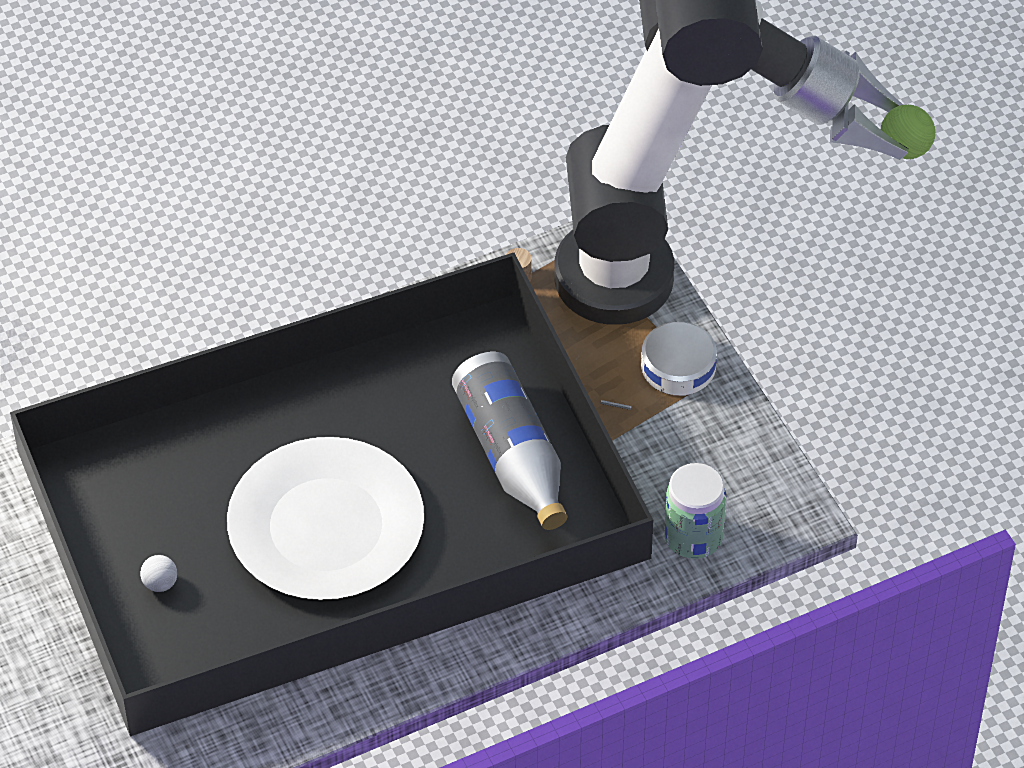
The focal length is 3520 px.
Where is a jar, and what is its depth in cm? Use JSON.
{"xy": [695, 511], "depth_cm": 377.8}
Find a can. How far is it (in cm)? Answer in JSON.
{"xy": [679, 358], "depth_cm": 397.3}
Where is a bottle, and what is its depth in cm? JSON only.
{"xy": [511, 434], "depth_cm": 386.5}
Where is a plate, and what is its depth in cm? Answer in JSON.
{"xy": [325, 518], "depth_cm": 387.8}
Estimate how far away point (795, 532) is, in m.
3.873
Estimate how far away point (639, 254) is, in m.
3.960
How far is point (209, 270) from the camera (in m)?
5.221
